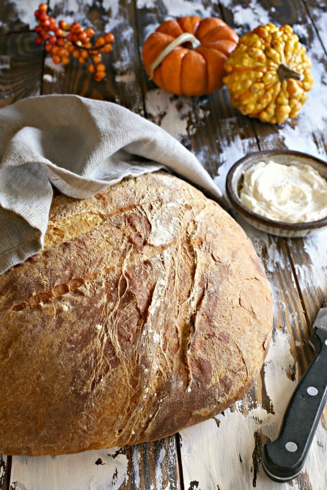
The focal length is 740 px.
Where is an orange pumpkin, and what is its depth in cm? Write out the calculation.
Position in the image: (189, 55)
Edge pixels: (146, 70), (237, 37)
Apparent span = sqrt((237 - 146)**2 + (70 - 37)**2) = 97 px
Physical span ~ 9.0 cm
Distance = focal length * physical span / apparent span = 740 * 9.0 / 97 = 68.7 cm
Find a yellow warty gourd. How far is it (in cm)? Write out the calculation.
Position in the image: (268, 74)
Edge pixels: (267, 122), (270, 23)
Apparent span = sqrt((270 - 267)**2 + (122 - 23)**2) = 99 px
Physical span ~ 8.7 cm
Distance = focal length * physical span / apparent span = 740 * 8.7 / 99 = 65.0 cm
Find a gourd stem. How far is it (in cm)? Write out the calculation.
Position in the image: (171, 48)
Edge pixels: (148, 68), (193, 35)
Apparent span = sqrt((193 - 148)**2 + (68 - 35)**2) = 56 px
Physical span ~ 5.1 cm
Distance = focal length * physical span / apparent span = 740 * 5.1 / 56 = 67.4 cm
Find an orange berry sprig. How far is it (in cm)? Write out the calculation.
Position in the image: (72, 42)
Edge pixels: (34, 16), (104, 65)
Apparent span = sqrt((104 - 34)**2 + (65 - 16)**2) = 85 px
Physical span ~ 8.3 cm
Distance = focal length * physical span / apparent span = 740 * 8.3 / 85 = 72.3 cm
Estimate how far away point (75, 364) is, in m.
0.47
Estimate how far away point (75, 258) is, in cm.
50.3
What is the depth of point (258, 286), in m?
0.53
